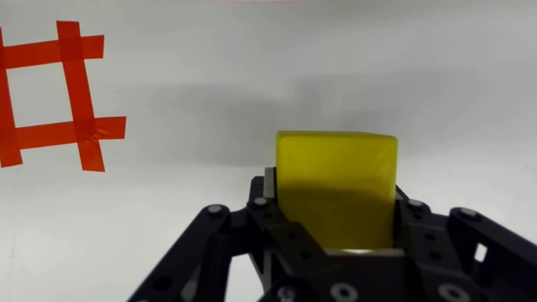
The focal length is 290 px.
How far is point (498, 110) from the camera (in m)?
0.233
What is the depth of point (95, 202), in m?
0.241
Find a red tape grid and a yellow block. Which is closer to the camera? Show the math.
Red tape grid: at (75, 48), depth ≈ 23.3 cm
Yellow block: at (334, 165), depth ≈ 12.7 cm
Comparison: 12.7 < 23.3
Closer to the camera: yellow block
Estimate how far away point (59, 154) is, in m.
0.239
